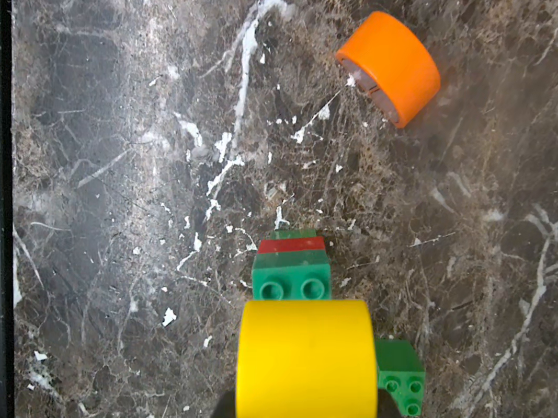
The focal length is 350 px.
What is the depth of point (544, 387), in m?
0.287
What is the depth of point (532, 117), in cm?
24.5
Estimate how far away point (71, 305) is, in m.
0.261
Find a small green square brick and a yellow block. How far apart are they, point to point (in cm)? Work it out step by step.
Small green square brick: at (287, 275), depth ≈ 14.0 cm
Yellow block: at (305, 347), depth ≈ 8.3 cm
Difference in the image plane ≈ 0.9 cm
Depth difference = 14.0 − 8.3 = 5.7 cm
Distance = √(difference in the image plane² + depth difference²) = √(0.9² + 5.7²) = 5.8 cm
